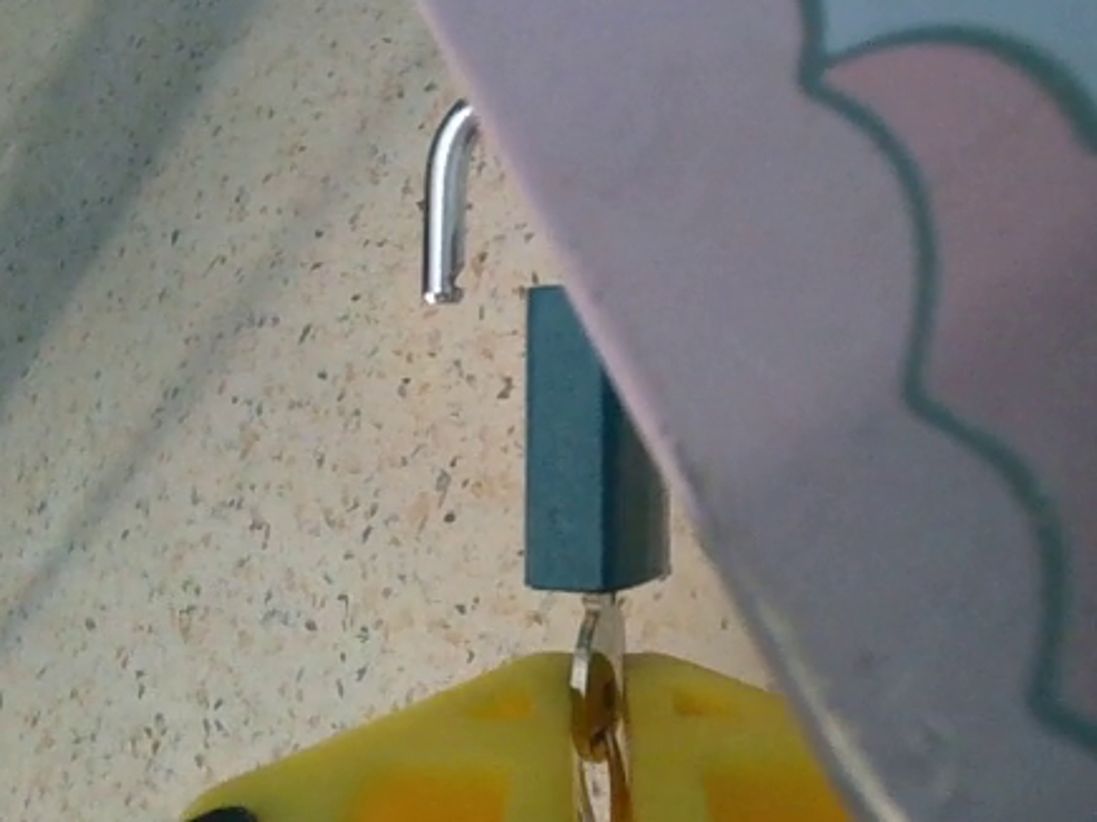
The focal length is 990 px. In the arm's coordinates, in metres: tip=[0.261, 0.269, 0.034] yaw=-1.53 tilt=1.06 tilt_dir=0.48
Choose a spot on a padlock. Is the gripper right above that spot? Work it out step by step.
Padlock: at (593, 442)
Where the gripper would land: (741, 722)
Error right in the picture ≈ 0.016 m (measured in the arm's xy plane; from this camera angle, the point appears left of the landing spot)
Error up in the picture ≈ 0.016 m
Picture right, in the arm's axes = (cos(yaw), sin(yaw)) = (cos(-1.53), sin(-1.53)) = (0.041, -0.999)
Picture up, in the arm's axes = (-sin(yaw), cos(yaw)) = (0.999, 0.041)
Move = error right * picture right + error up * picture up = 0.016 * (0.041, -0.999) + 0.016 * (0.999, 0.041) = (0.017, -0.015) m
Goal = tip + move = (0.261, 0.269) + (0.017, -0.015) = (0.278, 0.254) m
Distance to move = sqrt(0.017^2 + (-0.015)^2) = 0.023 m
Lined up (within 0.02 m)? 0.023 >= 0.02, so no
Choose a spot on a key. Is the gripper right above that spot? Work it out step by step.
Key: at (588, 679)
Where the gripper would land: (741, 722)
Error right in the picture ≈ 0.007 m (measured in the arm's xy plane; from this camera angle, the point appears left of the landing spot)
Error up in the picture ≈ 0.001 m
Picture right, in the arm's axes = (cos(yaw), sin(yaw)) = (cos(-1.53), sin(-1.53)) = (0.041, -0.999)
Picture up, in the arm's axes = (-sin(yaw), cos(yaw)) = (0.999, 0.041)
Move = error right * picture right + error up * picture up = 0.007 * (0.041, -0.999) + 0.001 * (0.999, 0.041) = (0.001, -0.007) m
Goal = tip + move = (0.261, 0.269) + (0.001, -0.007) = (0.262, 0.262) m
Distance to move = sqrt(0.001^2 + (-0.007)^2) = 0.007 m
Lined up (within 0.02 m)? 0.007 < 0.02, so yes
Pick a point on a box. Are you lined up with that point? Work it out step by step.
Box: at (987, 228)
Where the gripper would land: (741, 722)
Error right in the picture ≈ 0.052 m
Error up in the picture ≈ 0.010 m
Picture right, in the arm's axes = (cos(yaw), sin(yaw)) = (cos(-1.53), sin(-1.53)) = (0.041, -0.999)
Picture up, in the arm's axes = (-sin(yaw), cos(yaw)) = (0.999, 0.041)
Move = error right * picture right + error up * picture up = 0.052 * (0.041, -0.999) + 0.010 * (0.999, 0.041) = (0.012, -0.052) m
Goal = tip + move = (0.261, 0.269) + (0.012, -0.052) = (0.273, 0.217) m
Distance to move = sqrt(0.012^2 + (-0.052)^2) = 0.053 m
Lined up (within 0.02 m)? 0.053 >= 0.02, so no
